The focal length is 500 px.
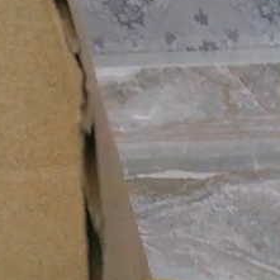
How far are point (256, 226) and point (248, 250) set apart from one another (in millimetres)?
16

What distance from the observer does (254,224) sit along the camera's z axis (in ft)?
0.943

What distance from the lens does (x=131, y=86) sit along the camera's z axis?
38.2cm

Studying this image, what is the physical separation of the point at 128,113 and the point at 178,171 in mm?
66

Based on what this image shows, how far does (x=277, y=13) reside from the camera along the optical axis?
15.49 inches

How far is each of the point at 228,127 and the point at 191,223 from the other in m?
0.081

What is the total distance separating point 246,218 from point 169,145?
0.076m

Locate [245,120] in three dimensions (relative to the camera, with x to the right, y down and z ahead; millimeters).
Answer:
(72, -13, 343)

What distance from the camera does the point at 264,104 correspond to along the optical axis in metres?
0.350

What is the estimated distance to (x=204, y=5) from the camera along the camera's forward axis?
1.296 feet

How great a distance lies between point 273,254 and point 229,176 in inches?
2.27

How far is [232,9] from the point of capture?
0.396 m

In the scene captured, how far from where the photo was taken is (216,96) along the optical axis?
0.363 meters

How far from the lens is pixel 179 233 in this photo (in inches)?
11.42

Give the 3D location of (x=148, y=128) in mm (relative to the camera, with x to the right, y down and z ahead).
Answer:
(6, -8, 350)

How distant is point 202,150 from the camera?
33.0 cm

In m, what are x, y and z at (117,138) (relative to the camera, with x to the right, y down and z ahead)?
(-0.016, -0.001, 0.347)

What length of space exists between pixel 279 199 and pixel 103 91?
15.8 centimetres
